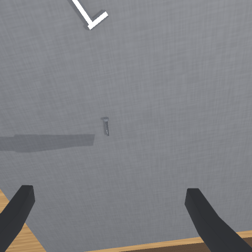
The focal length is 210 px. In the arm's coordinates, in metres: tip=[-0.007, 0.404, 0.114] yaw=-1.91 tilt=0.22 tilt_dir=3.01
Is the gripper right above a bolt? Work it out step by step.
Bolt: at (106, 125)
Going straight down, the gripper lands at: (106, 123)
Offset right in the picture ≈ 0.001 m
Offset up in the picture ≈ -0.003 m
Picture right, in the arm's axes = (cos(yaw), sin(yaw)) = (cos(-1.91), sin(-1.91)) = (-0.333, -0.943)
Picture up, in the arm's axes = (-sin(yaw), cos(yaw)) = (0.943, -0.333)
Move = offset right * picture right + offset up * picture up = 0.001 * (-0.333, -0.943) + (-0.003) * (0.943, -0.333) = (-0.003, 0.000) m
Target = tip + move = (-0.007, 0.404) + (-0.003, 0.000) = (-0.010, 0.404) m
Distance to move = sqrt((-0.003)^2 + 0.000^2) = 0.003 m
Lined up (within 0.02 m)? 0.003 < 0.02, so yes
